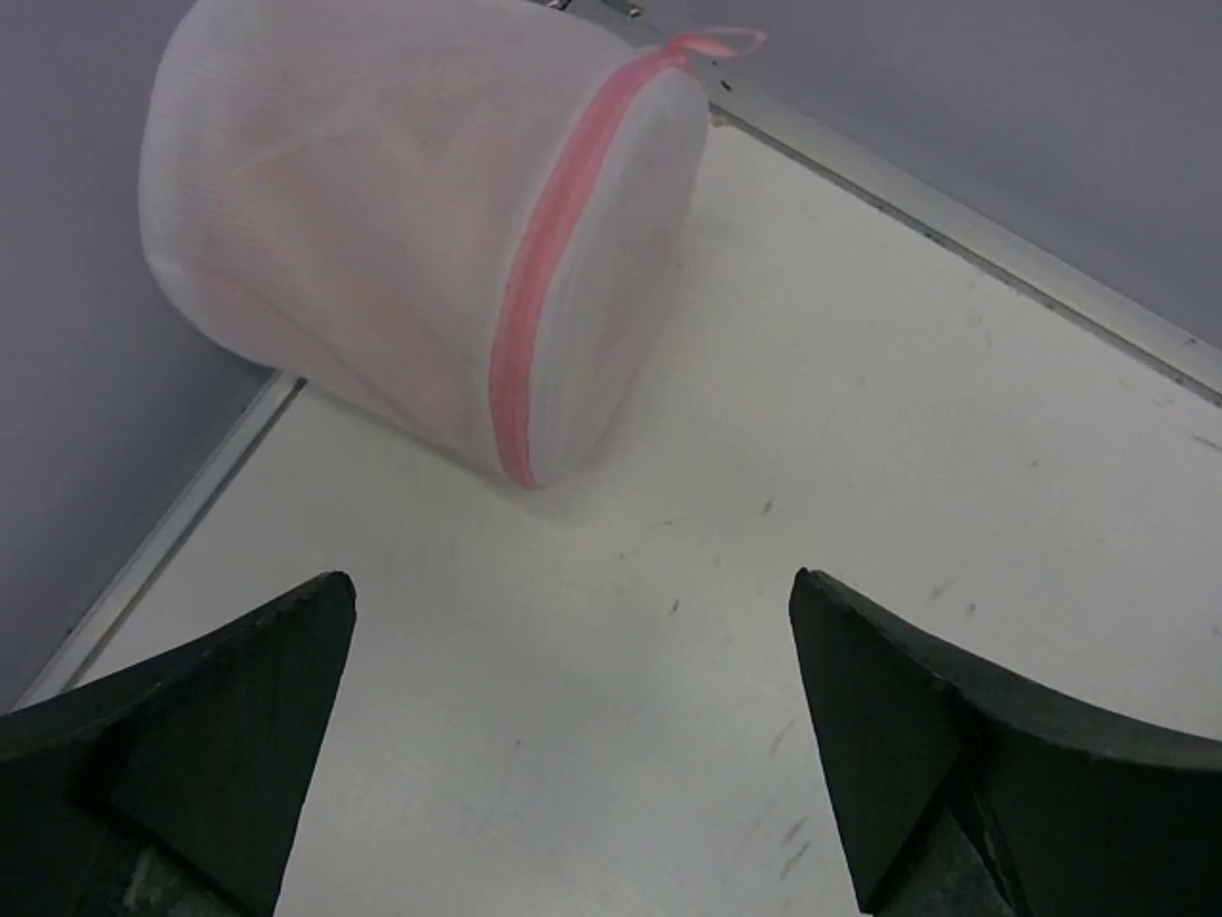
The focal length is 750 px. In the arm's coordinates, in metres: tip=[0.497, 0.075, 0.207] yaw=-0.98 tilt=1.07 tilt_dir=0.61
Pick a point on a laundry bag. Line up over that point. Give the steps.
Laundry bag: at (413, 205)
Where the gripper would land: (607, 615)
Offset right in the picture ≈ -0.057 m
Offset up in the picture ≈ 0.118 m
Picture right, in the arm's axes = (cos(yaw), sin(yaw)) = (cos(-0.98), sin(-0.98)) = (0.557, -0.830)
Picture up, in the arm's axes = (-sin(yaw), cos(yaw)) = (0.830, 0.557)
Move = offset right × picture right + offset up × picture up = -0.057 × (0.557, -0.830) + 0.118 × (0.830, 0.557) = (0.066, 0.113) m
Target = tip + move = (0.497, 0.075) + (0.066, 0.113) = (0.563, 0.188) m
Distance to move = √(0.066² + 0.113²) = 0.131 m
Lined up before moving (within 0.02 m)? 0.131 ≥ 0.02, so no
